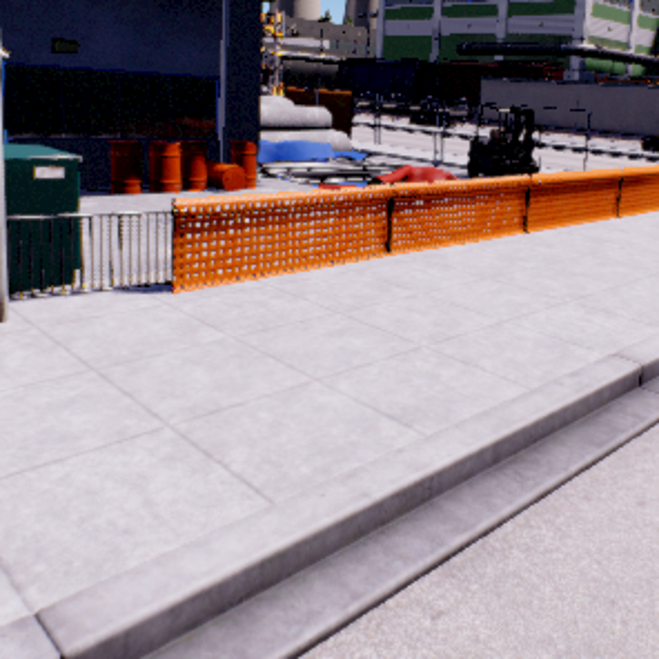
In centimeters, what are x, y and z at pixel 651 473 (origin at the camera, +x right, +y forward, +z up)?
(235, 512, -103)

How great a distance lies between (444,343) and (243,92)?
12.0 meters

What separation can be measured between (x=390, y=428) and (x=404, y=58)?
207ft

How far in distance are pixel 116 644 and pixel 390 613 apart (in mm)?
1285

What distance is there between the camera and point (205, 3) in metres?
15.8

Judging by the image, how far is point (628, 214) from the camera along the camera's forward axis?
14.4m

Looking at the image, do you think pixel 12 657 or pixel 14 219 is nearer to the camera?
pixel 12 657

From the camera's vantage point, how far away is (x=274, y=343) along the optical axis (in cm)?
675

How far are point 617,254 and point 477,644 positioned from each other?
8.42m

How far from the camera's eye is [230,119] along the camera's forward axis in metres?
16.8

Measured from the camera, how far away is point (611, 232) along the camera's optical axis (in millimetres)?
12463

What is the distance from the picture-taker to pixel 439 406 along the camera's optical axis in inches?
218

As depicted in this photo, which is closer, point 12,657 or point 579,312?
point 12,657

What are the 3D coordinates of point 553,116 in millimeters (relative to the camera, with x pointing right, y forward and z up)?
(13420, 39844, 12703)

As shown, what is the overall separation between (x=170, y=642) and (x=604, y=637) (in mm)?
2075

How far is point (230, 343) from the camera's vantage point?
6.74 meters

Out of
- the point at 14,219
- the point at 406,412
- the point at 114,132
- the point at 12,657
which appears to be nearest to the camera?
the point at 12,657

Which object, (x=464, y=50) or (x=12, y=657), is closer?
(x=12, y=657)

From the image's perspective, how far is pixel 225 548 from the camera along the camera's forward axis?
3.93 metres

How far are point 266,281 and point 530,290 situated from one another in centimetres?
323

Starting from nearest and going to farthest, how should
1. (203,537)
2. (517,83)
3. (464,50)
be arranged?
(203,537) → (517,83) → (464,50)

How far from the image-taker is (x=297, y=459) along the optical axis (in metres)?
4.80

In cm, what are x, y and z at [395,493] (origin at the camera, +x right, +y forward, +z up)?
(42, 445, -94)
